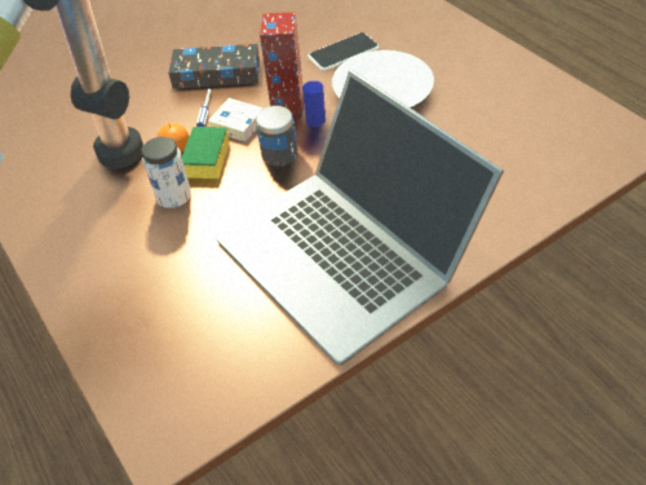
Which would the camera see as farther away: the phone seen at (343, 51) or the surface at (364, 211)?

The phone seen at (343, 51)

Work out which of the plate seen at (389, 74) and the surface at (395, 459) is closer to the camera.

The plate seen at (389, 74)

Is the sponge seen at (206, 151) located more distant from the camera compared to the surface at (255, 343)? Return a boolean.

True

